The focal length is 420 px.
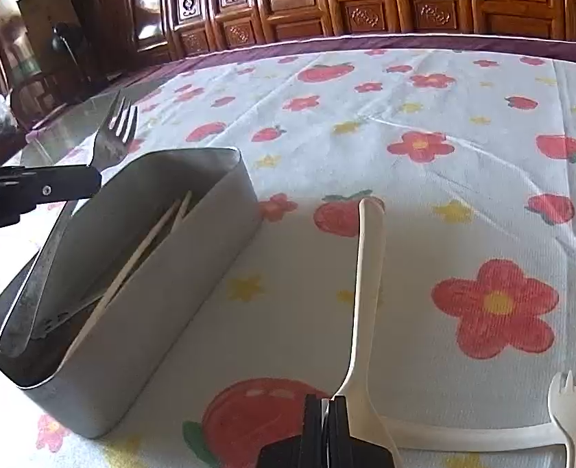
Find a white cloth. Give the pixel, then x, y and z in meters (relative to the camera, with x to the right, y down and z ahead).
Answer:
[533, 151], at (0.198, -0.075, 0.303)

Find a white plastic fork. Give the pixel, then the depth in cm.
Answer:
(574,412), 12.5 cm

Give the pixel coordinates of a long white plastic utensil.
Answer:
[369, 282]

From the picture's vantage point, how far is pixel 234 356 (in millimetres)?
220

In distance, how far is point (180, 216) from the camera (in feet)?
1.059

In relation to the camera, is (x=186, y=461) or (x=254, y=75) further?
(x=254, y=75)

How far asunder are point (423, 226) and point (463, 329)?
0.085m

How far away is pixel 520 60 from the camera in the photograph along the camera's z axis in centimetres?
48.5

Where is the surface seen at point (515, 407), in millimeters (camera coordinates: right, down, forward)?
(99, 73, 154)

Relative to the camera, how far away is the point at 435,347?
19.1 centimetres

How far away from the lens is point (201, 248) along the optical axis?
0.824 ft

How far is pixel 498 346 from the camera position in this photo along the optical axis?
0.181 metres

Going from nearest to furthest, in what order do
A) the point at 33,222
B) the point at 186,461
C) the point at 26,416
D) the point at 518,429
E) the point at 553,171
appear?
1. the point at 518,429
2. the point at 186,461
3. the point at 26,416
4. the point at 553,171
5. the point at 33,222

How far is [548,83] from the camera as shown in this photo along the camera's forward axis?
1.344 feet

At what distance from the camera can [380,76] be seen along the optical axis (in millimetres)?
504

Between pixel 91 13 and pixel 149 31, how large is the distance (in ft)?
1.523

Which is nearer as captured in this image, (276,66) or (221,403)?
(221,403)

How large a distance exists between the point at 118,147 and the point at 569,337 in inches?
10.76

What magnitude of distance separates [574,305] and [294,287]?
0.161 m

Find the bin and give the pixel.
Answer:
(197,248)

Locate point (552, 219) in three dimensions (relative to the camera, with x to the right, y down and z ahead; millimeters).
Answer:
(171, -16, 238)
